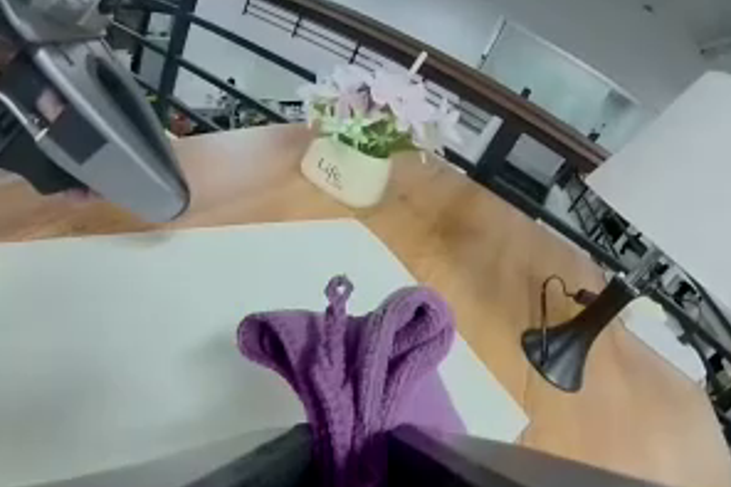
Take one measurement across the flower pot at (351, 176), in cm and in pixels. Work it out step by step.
Real size ≈ 12.0 cm
Opposite edges: (306, 158), (384, 188)
Apparent size = sqrt((384 - 306)^2 + (188 - 158)^2) = 84 px
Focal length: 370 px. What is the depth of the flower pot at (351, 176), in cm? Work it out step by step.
Distance = focal length * real size / apparent size = 370 * 12.0 / 84 = 52.9 cm
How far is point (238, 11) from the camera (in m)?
5.77
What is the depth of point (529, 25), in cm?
461.9
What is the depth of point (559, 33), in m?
4.48
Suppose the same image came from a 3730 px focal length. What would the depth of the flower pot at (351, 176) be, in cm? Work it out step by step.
Distance = focal length * real size / apparent size = 3730 * 12.0 / 84 = 532.9 cm
